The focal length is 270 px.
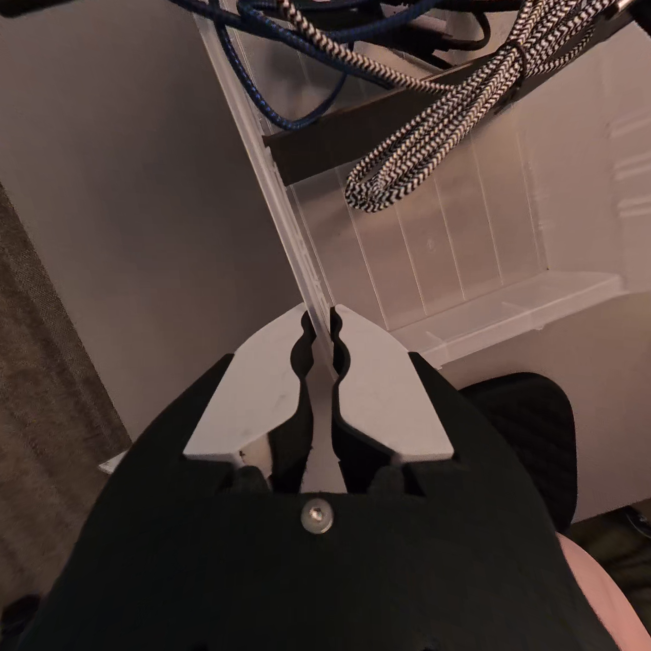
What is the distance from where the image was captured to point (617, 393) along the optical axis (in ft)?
0.858

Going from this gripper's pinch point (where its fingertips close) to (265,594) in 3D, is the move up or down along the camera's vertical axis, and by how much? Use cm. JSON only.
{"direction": "down", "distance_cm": 5.0}

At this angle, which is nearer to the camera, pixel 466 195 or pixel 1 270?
pixel 466 195

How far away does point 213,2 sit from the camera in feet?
0.305

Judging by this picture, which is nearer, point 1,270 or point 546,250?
point 546,250

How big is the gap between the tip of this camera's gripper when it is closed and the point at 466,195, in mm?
154

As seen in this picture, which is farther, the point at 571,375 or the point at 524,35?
the point at 571,375

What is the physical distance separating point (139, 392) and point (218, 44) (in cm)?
22.1

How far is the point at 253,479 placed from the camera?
0.191 ft

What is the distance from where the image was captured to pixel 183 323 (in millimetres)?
208

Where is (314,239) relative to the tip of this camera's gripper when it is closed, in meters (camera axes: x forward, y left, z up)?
(0.060, 0.008, 0.055)

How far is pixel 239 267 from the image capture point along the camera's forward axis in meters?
0.203

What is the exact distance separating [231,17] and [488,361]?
10.55 inches

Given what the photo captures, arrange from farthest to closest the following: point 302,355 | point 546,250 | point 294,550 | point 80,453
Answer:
point 80,453 > point 546,250 > point 302,355 > point 294,550

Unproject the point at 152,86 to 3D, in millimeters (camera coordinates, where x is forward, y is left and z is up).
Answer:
(175, 111, 153)

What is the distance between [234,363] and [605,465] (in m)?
0.388

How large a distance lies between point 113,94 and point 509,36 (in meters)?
0.222

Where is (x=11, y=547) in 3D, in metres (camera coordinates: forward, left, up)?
(1.017, 1.168, -0.826)

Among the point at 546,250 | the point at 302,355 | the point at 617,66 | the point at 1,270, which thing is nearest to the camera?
the point at 302,355

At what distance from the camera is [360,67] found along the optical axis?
10.7 cm

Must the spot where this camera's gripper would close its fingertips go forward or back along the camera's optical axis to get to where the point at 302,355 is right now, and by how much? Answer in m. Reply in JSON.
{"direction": "back", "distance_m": 0.044}

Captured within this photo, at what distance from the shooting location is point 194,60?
17.5 cm

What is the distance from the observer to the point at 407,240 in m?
0.210

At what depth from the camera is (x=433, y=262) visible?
8.48 inches

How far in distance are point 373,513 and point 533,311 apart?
19.2 centimetres

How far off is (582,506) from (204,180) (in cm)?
46.6

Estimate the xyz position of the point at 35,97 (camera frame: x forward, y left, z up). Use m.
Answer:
(0.171, 0.181, 0.142)
